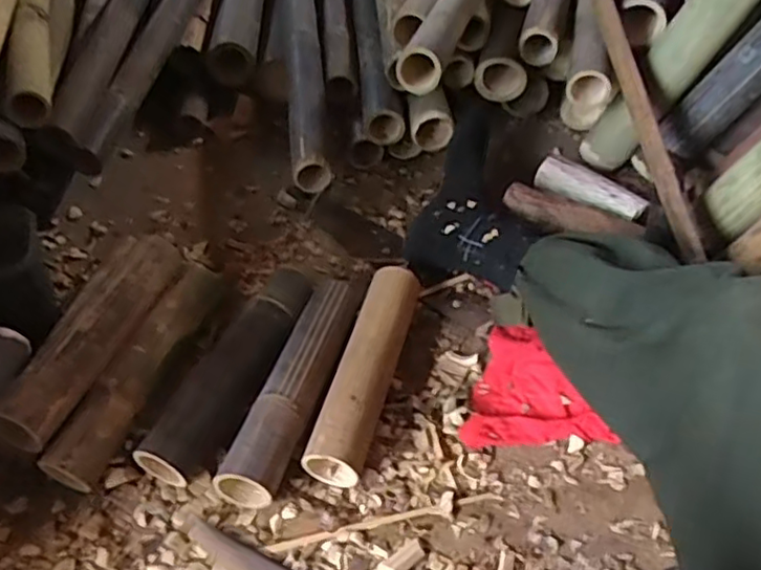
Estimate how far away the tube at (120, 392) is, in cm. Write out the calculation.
Opposite edges: (205, 267), (59, 483)
True size ~ 27.7 cm
Size in the image = sqrt((205 - 59)**2 + (483 - 267)**2) = 261 px
Focal length ~ 670 px
Distance from the camera = focal length * true size / size in the image = 670 * 27.7 / 261 = 71.1 cm
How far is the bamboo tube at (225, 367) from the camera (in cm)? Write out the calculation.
Opposite edges: (302, 272), (159, 480)
True size ~ 26.8 cm
Size in the image = sqrt((302 - 159)**2 + (480 - 272)**2) = 252 px
Distance from the camera = focal length * true size / size in the image = 670 * 26.8 / 252 = 71.3 cm
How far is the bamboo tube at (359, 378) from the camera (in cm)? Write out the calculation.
Opposite edges: (404, 267), (325, 484)
True size ~ 24.6 cm
Size in the image = sqrt((404 - 325)**2 + (484 - 267)**2) = 231 px
Distance from the camera = focal length * true size / size in the image = 670 * 24.6 / 231 = 71.4 cm
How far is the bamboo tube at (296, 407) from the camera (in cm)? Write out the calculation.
Opposite edges: (346, 280), (234, 505)
True size ~ 27.0 cm
Size in the image = sqrt((346 - 234)**2 + (505 - 280)**2) = 251 px
Distance from the camera = focal length * true size / size in the image = 670 * 27.0 / 251 = 72.1 cm
